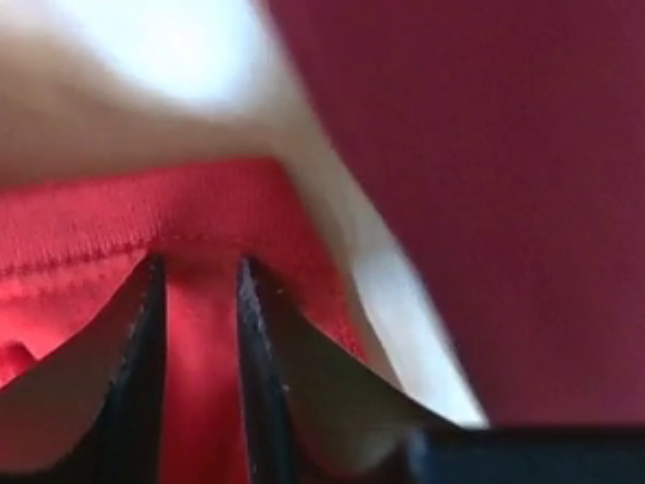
Where along the depth axis is pixel column 161, row 61, counting from the camera (mm)? Answer: 127 mm
Taking 80 mm as the threshold, is pixel column 602, row 322 beyond it from the camera? Yes or no? Answer: Yes
Quick one: depth of pixel column 7, row 424 (mm)? Answer: 77 mm
Tell me the distance from the viewpoint to pixel column 237, row 304. (Unit: mm) Answer: 144 mm
Report the point-to-point distance between pixel column 602, row 322 and pixel column 279, row 265. (Unit: mm) Answer: 51 mm
Where along the depth axis is pixel column 242, row 231, counting from the camera (mm)? Answer: 138 mm
I need to know: is pixel column 131, row 98 over 53 mm from the camera? Yes or no? Answer: Yes
Taking depth into account, what's the distance between pixel column 237, row 304 and pixel column 131, row 98 (mm)? Answer: 39 mm
